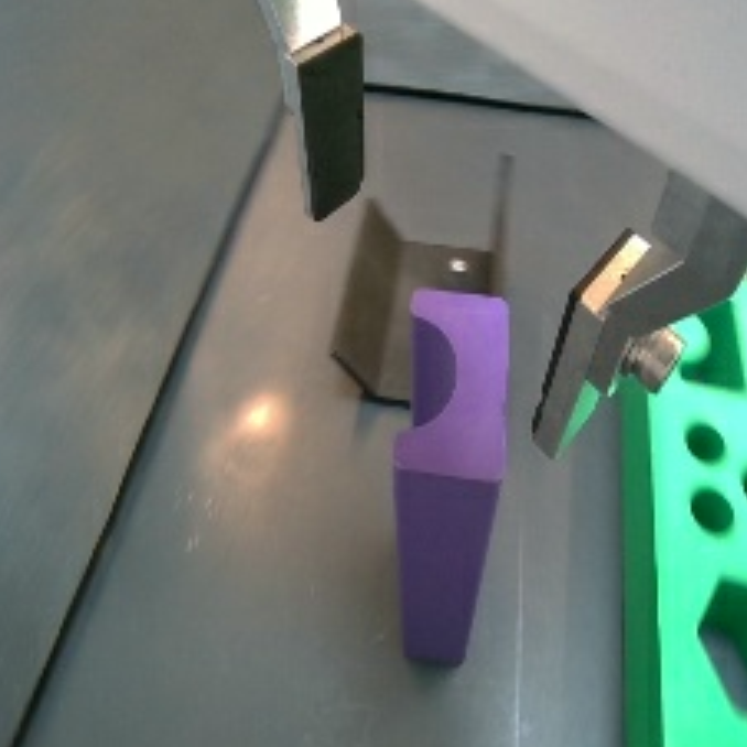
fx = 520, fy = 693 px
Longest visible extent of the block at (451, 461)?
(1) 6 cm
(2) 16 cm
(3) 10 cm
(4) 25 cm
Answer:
(2) 16 cm
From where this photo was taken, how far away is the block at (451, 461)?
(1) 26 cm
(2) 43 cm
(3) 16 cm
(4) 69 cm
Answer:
(3) 16 cm
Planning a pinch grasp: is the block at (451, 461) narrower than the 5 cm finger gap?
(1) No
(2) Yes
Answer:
(2) Yes
